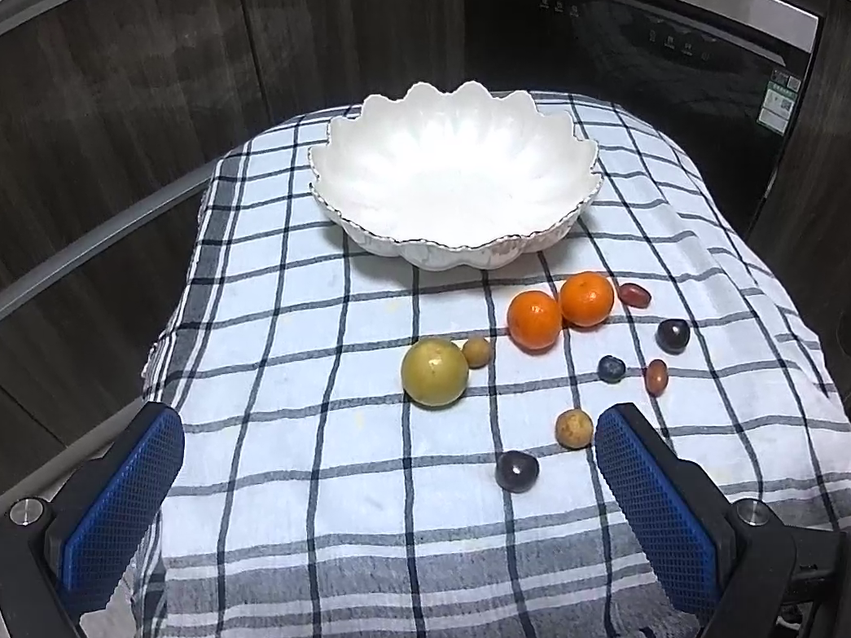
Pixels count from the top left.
shallower of the built-in oven at column 630, row 35 and the dark plum at column 515, row 472: The dark plum.
distance the built-in oven at column 630, row 35 to the yellow-green fruit at column 434, row 372: 59.2 cm.
the yellow-green fruit at column 434, row 372 width estimate: 4.7 cm.
more distant of the yellow-green fruit at column 434, row 372 / the white scalloped bowl at column 454, row 178: The white scalloped bowl.
the checked cloth at column 313, row 492 z distance from camera: 30.6 cm.
